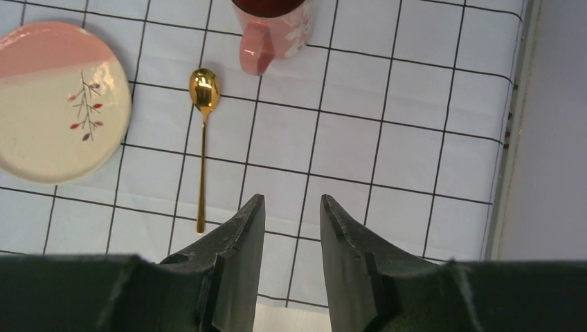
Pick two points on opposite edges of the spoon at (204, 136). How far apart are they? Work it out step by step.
Actual span ≈ 20.1 cm
Opposite edges: (204, 68), (204, 227)
Apparent span = 227 - 68 = 159 px
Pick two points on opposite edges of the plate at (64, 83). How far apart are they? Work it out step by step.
Actual span ≈ 20.4 cm
Opposite edges: (65, 23), (65, 182)
Apparent span = 182 - 23 = 159 px
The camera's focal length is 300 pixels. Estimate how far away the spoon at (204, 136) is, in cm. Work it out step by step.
Distance = focal length * actual span / apparent span = 300 * 20.1 / 159 = 37.9 cm
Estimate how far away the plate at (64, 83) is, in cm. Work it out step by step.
Distance = focal length * actual span / apparent span = 300 * 20.4 / 159 = 38.5 cm
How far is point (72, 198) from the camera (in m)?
0.390
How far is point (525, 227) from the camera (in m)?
0.369
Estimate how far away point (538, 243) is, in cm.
34.9
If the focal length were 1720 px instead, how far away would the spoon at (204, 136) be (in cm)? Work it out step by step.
Distance = focal length * actual span / apparent span = 1720 * 20.1 / 159 = 217.4 cm
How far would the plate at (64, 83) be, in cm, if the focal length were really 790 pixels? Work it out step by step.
Distance = focal length * actual span / apparent span = 790 * 20.4 / 159 = 101.4 cm
